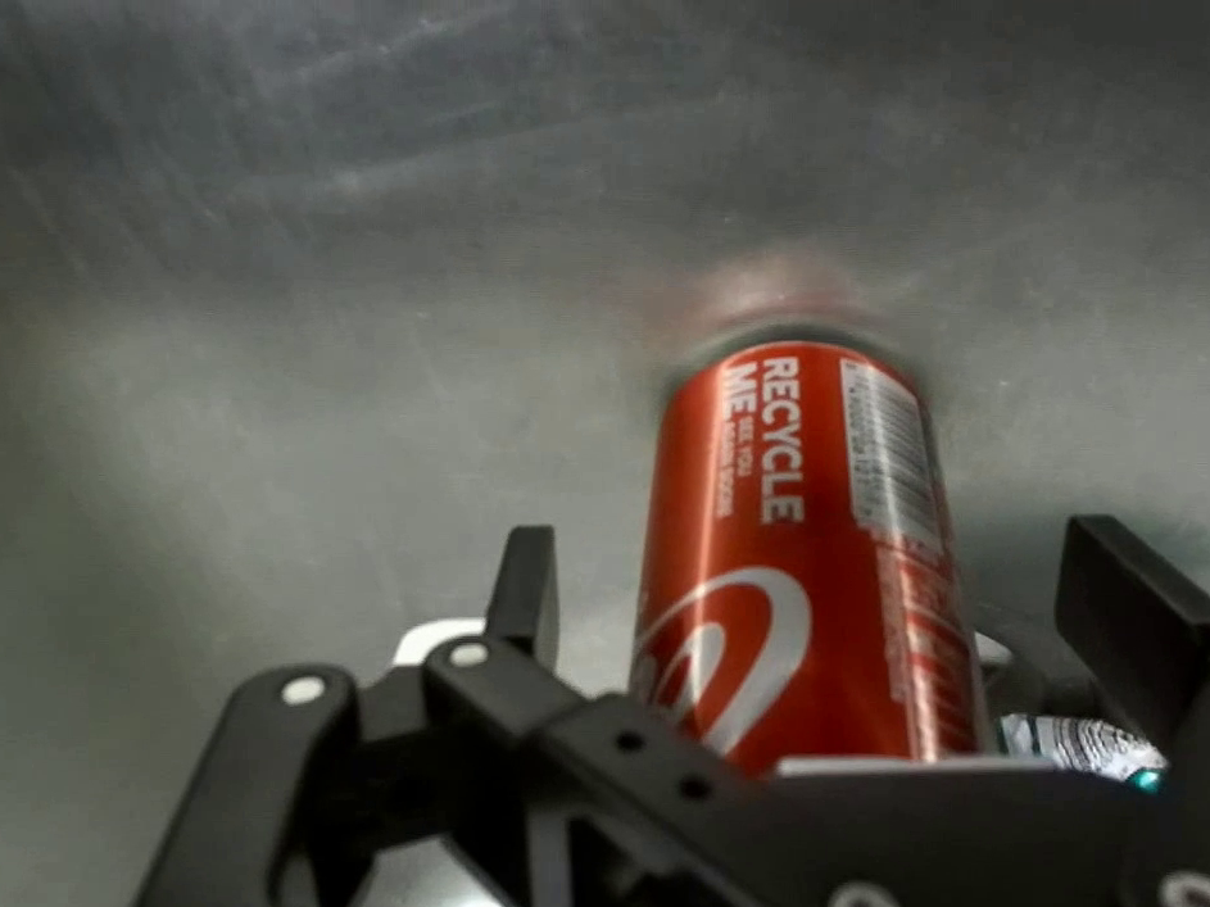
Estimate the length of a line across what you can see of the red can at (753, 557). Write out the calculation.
Actual size ≈ 5.1 cm
Opposite edges: (642, 568), (951, 540)
Apparent size = √((951 - 642)² + (568 - 540)²) = 310 px
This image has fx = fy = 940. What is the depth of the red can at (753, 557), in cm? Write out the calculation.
Distance from the camera = focal length × actual size / apparent size = 940 × 5.1 / 310 = 15.5 cm
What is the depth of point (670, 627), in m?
0.143
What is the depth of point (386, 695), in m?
0.112
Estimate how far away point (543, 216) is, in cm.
16.8
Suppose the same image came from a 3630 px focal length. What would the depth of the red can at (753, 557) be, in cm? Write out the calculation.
Distance from the camera = focal length × actual size / apparent size = 3630 × 5.1 / 310 = 59.7 cm
